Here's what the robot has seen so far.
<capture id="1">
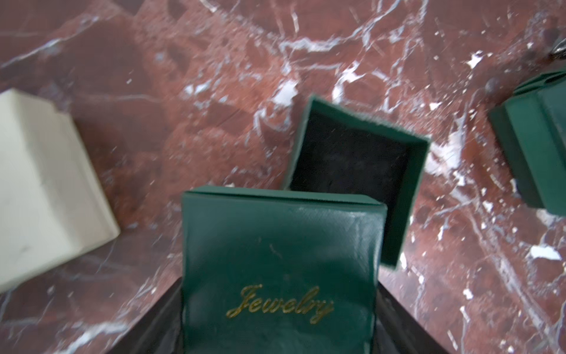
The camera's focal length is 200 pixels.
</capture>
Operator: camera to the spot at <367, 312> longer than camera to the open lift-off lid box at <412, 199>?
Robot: no
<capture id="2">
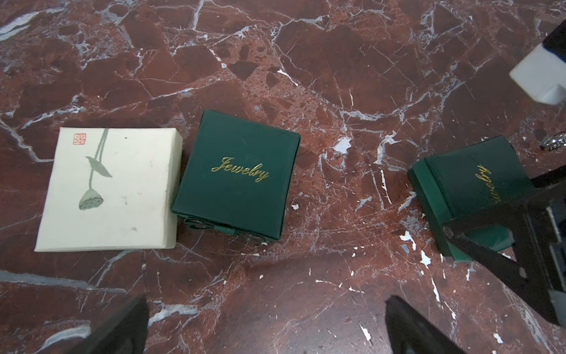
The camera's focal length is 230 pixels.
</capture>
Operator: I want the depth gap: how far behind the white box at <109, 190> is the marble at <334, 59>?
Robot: 10.5 centimetres
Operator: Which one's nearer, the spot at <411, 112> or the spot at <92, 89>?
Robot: the spot at <92, 89>
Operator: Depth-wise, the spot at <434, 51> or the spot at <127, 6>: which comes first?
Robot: the spot at <127, 6>
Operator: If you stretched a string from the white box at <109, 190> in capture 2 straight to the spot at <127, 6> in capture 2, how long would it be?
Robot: 21.4 centimetres
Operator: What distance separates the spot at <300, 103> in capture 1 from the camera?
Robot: 15.1 centimetres
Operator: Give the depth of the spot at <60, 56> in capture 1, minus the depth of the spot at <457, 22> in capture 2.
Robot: -17.2 centimetres
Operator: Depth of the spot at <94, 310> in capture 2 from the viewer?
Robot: 17.6 centimetres
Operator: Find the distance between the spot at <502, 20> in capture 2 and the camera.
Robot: 32.4 centimetres
